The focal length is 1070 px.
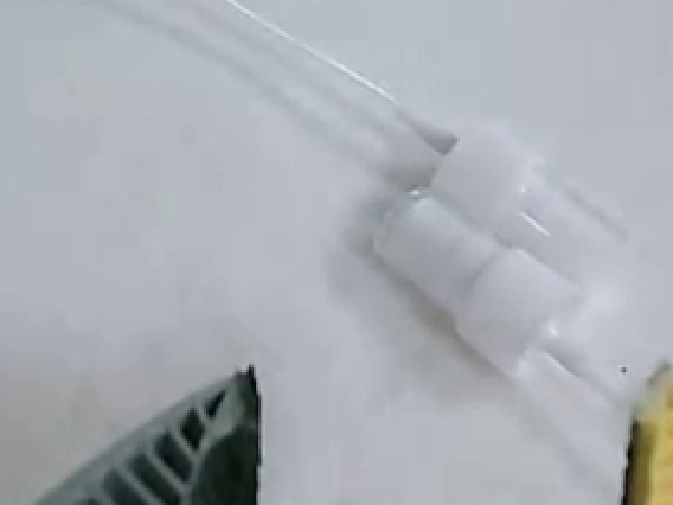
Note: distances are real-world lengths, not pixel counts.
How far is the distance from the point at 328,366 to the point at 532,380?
0.043m

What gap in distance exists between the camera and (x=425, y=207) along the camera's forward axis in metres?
0.241

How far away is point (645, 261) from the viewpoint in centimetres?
24.9

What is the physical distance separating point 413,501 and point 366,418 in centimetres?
1.9

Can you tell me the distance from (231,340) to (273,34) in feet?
0.303

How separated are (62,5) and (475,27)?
109 millimetres

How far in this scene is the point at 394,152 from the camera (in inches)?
10.17

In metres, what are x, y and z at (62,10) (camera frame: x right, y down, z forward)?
(-0.070, -0.062, 0.270)

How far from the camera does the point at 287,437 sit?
0.696 feet

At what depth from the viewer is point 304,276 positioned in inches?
9.24

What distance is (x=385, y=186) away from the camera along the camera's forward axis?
9.91 inches

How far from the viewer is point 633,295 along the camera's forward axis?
0.798ft

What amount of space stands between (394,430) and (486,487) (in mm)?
21

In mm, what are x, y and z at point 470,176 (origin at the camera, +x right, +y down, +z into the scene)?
(31, -17, 245)

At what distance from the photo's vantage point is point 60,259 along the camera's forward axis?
0.228 m

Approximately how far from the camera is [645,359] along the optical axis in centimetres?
23.4

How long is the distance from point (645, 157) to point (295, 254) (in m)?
0.095

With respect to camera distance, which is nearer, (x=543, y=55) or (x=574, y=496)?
(x=574, y=496)

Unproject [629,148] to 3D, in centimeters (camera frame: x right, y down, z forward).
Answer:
(7.4, -2.6, 26.9)
